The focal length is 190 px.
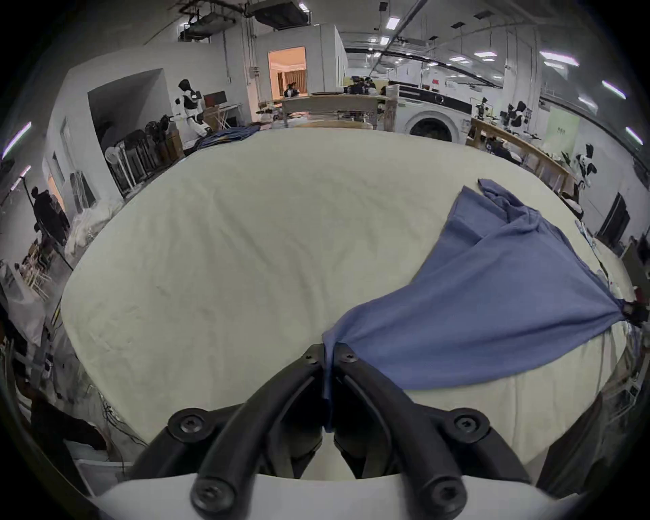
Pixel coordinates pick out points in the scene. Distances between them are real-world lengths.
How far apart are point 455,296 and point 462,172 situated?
48.6cm

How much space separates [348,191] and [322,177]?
0.076 meters

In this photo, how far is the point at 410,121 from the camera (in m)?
1.031

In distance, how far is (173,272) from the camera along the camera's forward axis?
208 millimetres

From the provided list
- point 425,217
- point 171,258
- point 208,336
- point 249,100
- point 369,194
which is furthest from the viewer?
point 249,100

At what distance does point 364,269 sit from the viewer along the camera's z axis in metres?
0.206

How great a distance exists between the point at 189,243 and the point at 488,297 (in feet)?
1.319

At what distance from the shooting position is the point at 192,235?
0.840 ft

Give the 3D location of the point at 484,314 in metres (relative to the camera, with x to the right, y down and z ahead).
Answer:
(0.168, 0.057, 0.153)

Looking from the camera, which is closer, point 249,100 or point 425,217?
point 425,217

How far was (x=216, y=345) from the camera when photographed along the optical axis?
15.0 cm

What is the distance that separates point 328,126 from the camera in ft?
4.844

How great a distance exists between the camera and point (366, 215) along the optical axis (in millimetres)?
273

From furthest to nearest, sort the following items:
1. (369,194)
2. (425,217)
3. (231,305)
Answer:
(369,194) > (425,217) > (231,305)

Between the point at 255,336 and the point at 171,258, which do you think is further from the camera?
the point at 171,258

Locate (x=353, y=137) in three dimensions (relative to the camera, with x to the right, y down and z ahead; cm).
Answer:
(10.6, -47.0, 63.7)

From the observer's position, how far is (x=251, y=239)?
9.57 inches

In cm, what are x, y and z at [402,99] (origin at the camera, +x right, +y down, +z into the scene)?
(50.9, -107.3, 92.1)

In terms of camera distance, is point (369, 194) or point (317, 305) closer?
point (317, 305)

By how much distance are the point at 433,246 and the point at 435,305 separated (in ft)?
0.312

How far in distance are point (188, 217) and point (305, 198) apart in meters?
0.221

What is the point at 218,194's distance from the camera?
1.113 ft

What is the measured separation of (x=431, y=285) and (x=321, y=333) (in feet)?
0.395
